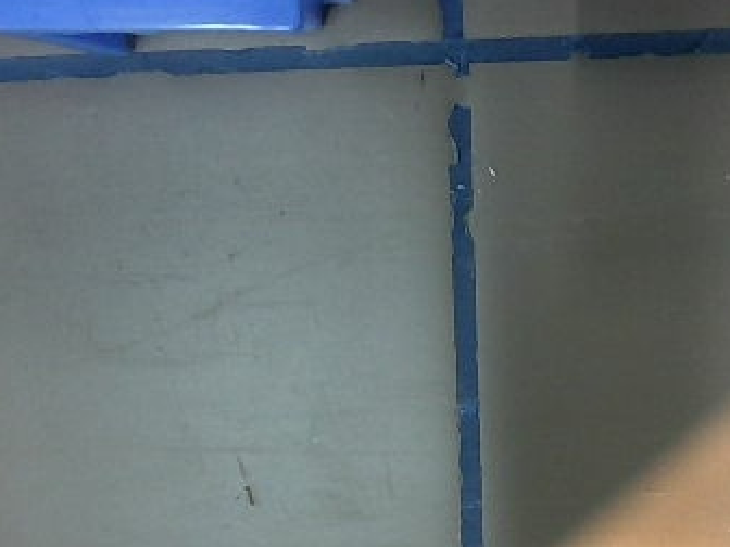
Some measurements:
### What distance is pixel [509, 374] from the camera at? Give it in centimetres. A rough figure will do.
Somewhere near 45 centimetres.

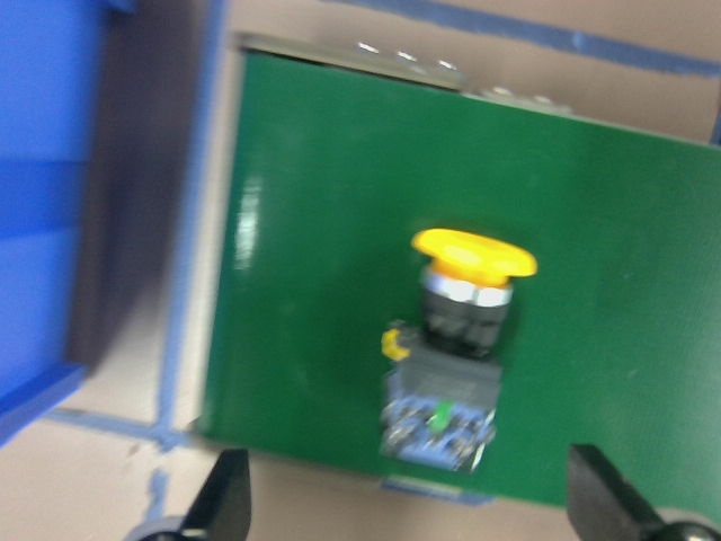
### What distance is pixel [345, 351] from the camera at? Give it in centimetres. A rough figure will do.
Somewhere near 20 centimetres.

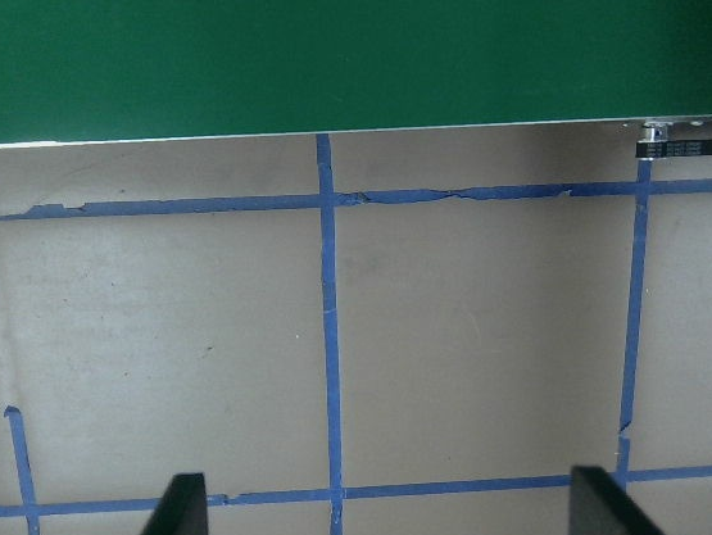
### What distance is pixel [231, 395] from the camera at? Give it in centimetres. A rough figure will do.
Somewhere near 46 centimetres.

